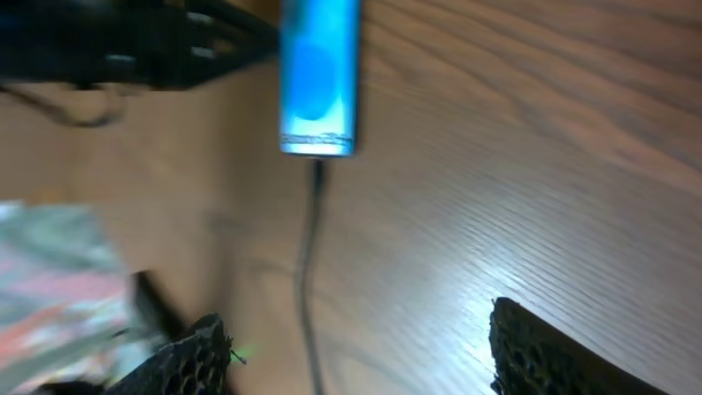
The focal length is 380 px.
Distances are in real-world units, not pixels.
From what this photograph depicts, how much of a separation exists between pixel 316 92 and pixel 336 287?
0.153 m

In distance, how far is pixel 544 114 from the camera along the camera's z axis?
0.631 ft

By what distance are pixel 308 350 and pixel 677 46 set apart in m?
0.313

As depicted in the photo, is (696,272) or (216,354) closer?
(216,354)

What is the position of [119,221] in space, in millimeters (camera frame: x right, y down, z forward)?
(-391, 41, 623)

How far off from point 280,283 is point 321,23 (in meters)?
0.224

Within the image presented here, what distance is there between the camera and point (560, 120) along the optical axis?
188 millimetres

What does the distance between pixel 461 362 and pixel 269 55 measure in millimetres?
250

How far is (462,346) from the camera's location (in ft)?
0.758

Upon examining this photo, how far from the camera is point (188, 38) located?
0.775 ft

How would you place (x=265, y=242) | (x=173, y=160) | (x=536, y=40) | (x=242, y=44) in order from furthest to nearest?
1. (x=173, y=160)
2. (x=265, y=242)
3. (x=242, y=44)
4. (x=536, y=40)

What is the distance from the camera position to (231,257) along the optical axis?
0.398 metres

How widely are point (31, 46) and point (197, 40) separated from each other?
9.3 cm

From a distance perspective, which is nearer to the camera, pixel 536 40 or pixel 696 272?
pixel 696 272

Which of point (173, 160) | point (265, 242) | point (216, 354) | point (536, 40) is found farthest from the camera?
point (173, 160)

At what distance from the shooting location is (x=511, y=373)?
8.2 cm

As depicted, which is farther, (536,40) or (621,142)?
(536,40)

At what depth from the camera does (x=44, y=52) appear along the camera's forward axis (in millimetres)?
221

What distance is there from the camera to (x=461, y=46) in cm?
21.8

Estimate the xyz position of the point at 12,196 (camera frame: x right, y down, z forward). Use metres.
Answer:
(-0.654, -0.002, 0.708)

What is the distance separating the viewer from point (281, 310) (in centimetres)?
34.7

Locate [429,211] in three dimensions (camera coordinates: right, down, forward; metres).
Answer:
(0.050, 0.009, 0.240)

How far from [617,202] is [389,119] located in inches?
5.45
